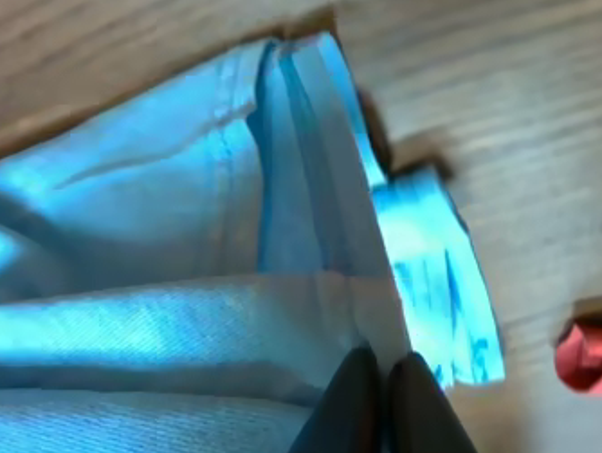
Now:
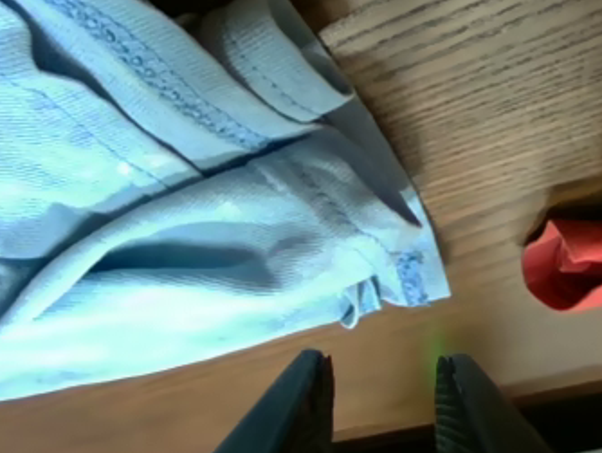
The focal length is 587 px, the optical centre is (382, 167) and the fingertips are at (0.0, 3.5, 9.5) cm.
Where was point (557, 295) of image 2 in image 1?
[579, 381]
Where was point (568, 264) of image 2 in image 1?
[587, 358]
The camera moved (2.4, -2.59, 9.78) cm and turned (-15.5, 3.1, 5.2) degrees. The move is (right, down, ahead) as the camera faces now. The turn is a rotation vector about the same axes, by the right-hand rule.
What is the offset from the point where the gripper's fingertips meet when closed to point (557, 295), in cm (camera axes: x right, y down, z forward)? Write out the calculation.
Match in image 1: (579, 381)
Lens distortion: small
Without the rotation = (579, 381) rotated by (15.5, -3.1, -5.2) degrees = (545, 196)
Disparity in y = 196 - 295 = -99 px
Pixels from centre = 196 - 167 = 29 px
Depth = (focal length * move down - pixels from centre * move ahead) / disparity = (587 * (-2.59) - 29 * 9.78) / (-99) = (-1520.33 - 283.62) / (-99) = -1803.95 / (-99) = 18.2 cm
Right of the camera = (x - centre x) * depth / focal length = (557 - 382) * 18.2 / 587 = 5.4 cm
Down from the camera = (y - centre y) * depth / focal length = (295 - 167) * 18.2 / 587 = 4.0 cm
From the fingertips = (right, down, depth) - fingertips = (5.4, 4.0, 18.2) - (0.0, 3.5, 9.5) = (5.4, 0.5, 8.7) cm
Between the fingers? no
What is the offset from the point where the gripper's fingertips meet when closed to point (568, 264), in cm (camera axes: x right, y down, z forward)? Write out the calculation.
Match in image 1: (587, 358)
Lens distortion: small
Without the rotation = (587, 358) rotated by (15.5, -3.1, -5.2) degrees = (552, 175)
Disparity in y = 175 - 264 = -89 px
Pixels from centre = 175 - 167 = 8 px
Depth = (focal length * move down - pixels from centre * move ahead) / disparity = (587 * (-2.59) - 8 * 9.78) / (-89) = (-1520.33 - 78.24) / (-89) = -1598.57 / (-89) = 18.0 cm
Right of the camera = (x - centre x) * depth / focal length = (568 - 382) * 18.0 / 587 = 5.7 cm
Down from the camera = (y - centre y) * depth / focal length = (264 - 167) * 18.0 / 587 = 3.0 cm
From the fingertips = (right, down, depth) - fingertips = (5.7, 3.0, 18.0) - (0.0, 3.5, 9.5) = (5.7, -0.5, 8.5) cm
Between the fingers? no
